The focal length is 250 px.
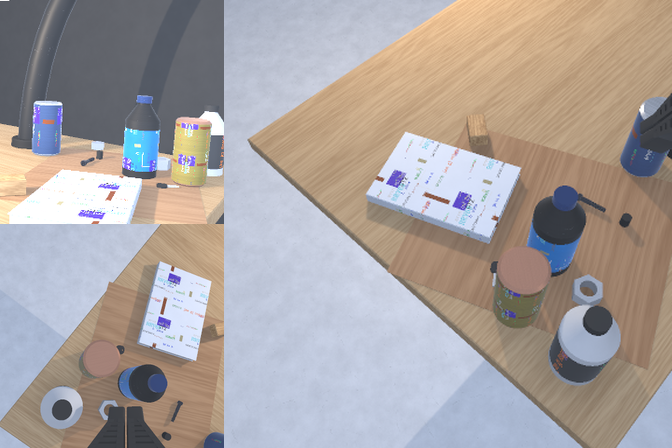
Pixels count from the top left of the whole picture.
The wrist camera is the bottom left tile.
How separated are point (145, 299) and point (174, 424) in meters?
0.299

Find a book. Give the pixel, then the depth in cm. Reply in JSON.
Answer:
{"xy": [175, 312], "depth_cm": 58.7}

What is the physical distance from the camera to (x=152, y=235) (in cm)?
63.5

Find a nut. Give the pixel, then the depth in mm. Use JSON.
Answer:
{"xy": [103, 406], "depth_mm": 513}

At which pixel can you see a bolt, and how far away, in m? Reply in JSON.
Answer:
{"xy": [177, 410], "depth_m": 0.553}

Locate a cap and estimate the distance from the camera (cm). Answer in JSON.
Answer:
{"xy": [166, 436], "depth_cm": 53.0}

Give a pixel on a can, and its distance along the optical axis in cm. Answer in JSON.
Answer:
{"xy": [100, 360], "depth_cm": 42.7}

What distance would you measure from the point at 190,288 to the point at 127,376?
11.28 inches

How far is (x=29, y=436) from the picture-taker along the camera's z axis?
49.6cm

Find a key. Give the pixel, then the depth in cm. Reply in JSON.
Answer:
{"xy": [120, 348], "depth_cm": 56.0}

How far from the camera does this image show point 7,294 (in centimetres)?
120.9

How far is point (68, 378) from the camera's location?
0.531 meters

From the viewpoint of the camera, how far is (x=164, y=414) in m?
0.556

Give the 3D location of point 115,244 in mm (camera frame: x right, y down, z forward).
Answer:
(20, -508, 1371)

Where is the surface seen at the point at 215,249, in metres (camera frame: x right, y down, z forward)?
(0.284, -0.239, 0.667)

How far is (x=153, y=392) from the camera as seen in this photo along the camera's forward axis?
41.9 centimetres

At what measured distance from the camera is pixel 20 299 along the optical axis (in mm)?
1217

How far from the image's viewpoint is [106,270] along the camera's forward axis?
1331mm
